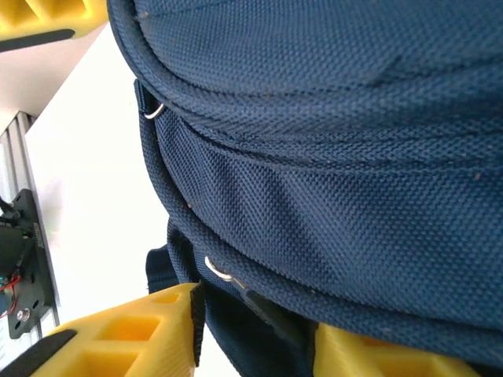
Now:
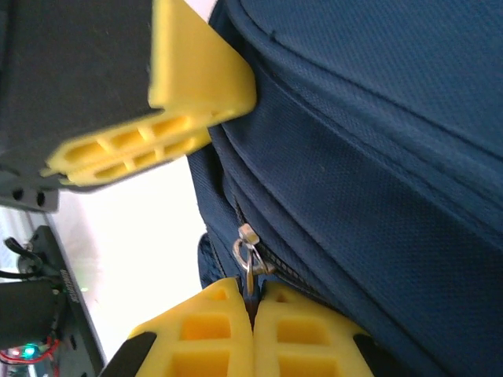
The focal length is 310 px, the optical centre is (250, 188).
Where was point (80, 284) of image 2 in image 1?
[48, 233]
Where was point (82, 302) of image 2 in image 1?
[46, 248]
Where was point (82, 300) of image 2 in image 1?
[46, 246]
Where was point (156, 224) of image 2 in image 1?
[111, 179]
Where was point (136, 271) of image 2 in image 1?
[91, 217]
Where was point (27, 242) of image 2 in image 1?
[10, 202]
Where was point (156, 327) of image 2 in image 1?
on the gripper
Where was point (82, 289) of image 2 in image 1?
[48, 237]
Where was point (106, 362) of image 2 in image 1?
[56, 294]
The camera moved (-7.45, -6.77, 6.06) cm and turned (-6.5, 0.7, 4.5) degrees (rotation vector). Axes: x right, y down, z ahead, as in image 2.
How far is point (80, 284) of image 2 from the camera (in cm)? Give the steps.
Same point in image 1: (48, 233)
Lens distortion: small
Without the rotation = (48, 233) rotated by (6.5, -0.7, -4.5) degrees = (48, 213)
Disparity in y = 213 - 284 = -71 px
Pixels from centre = 213 - 188 = 25 px
Depth = (focal length * move down - pixels from centre * move ahead) / disparity = (310 * (-6.77) - 25 * 6.06) / (-71) = (-2098.7 - 151.5) / (-71) = -2250.2 / (-71) = 31.7 cm
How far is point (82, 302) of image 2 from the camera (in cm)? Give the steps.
Same point in image 1: (46, 248)
Lens distortion: small
Without the rotation = (46, 248) rotated by (6.5, -0.7, -4.5) degrees = (48, 228)
Disparity in y = 228 - 302 = -74 px
Pixels from centre = 228 - 188 = 40 px
Depth = (focal length * move down - pixels from centre * move ahead) / disparity = (310 * (-6.77) - 40 * 6.06) / (-74) = (-2098.7 - 242.4) / (-74) = -2341.1 / (-74) = 31.6 cm
